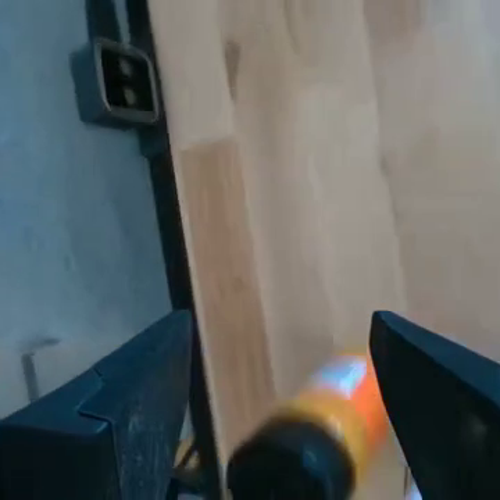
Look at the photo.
offset fingertips→the dark lid at (292, 464), gripper frame, all three axes
Answer in inches. -> right: 0.3 inches, down: 2.8 inches, forward: 1.1 inches
